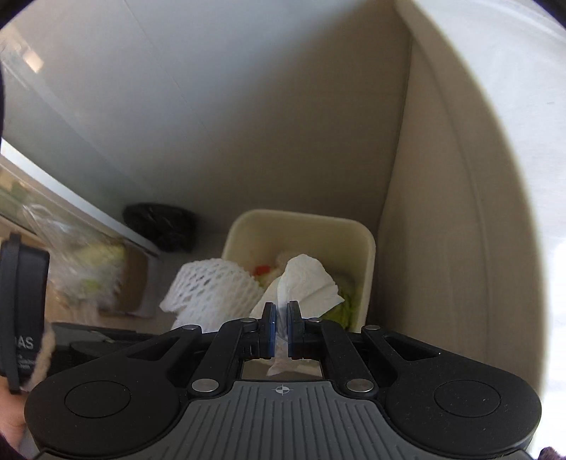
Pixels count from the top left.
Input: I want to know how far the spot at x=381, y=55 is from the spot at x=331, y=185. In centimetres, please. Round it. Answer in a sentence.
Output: As the crow flies, the spot at x=381, y=55 to the spot at x=331, y=185 is 30 cm.
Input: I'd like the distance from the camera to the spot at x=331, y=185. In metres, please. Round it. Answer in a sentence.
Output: In camera coordinates, the spot at x=331, y=185 has a depth of 0.52 m.
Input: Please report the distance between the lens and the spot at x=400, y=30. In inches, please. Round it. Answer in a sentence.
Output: The camera sees the spot at x=400, y=30 at a depth of 8 in.
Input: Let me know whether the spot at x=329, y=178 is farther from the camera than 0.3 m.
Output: Yes
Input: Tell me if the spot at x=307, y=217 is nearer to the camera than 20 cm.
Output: No
